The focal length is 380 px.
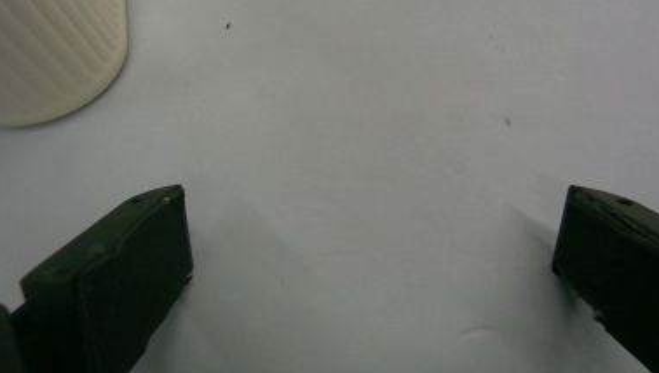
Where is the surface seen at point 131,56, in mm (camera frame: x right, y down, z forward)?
(-67, -44, 128)

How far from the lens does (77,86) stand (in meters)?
0.11

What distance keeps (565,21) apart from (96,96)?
161 mm

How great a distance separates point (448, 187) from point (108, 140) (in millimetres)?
101

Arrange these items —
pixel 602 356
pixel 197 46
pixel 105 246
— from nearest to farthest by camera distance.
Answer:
pixel 105 246 < pixel 602 356 < pixel 197 46

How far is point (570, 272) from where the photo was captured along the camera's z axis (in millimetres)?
79

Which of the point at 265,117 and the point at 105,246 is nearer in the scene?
the point at 105,246

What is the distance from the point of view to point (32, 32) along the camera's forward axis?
97 millimetres

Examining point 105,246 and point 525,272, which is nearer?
point 105,246

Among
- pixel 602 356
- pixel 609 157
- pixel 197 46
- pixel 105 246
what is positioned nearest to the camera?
pixel 105 246

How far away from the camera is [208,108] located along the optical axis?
11.8cm

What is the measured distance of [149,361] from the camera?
0.09 meters

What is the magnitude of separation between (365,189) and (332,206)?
0.01 m

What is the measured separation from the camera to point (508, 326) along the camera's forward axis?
90 mm

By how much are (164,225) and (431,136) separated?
76 mm

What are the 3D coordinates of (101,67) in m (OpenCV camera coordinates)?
(-0.070, -0.037, 0.117)

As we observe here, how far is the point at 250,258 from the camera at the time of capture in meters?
0.10

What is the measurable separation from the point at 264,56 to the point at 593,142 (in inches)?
4.19

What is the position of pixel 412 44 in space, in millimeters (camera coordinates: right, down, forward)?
(28, -49, 128)

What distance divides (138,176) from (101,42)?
4.5 cm

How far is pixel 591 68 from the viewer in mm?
122

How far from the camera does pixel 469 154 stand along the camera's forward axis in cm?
10.9

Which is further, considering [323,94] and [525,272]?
[323,94]
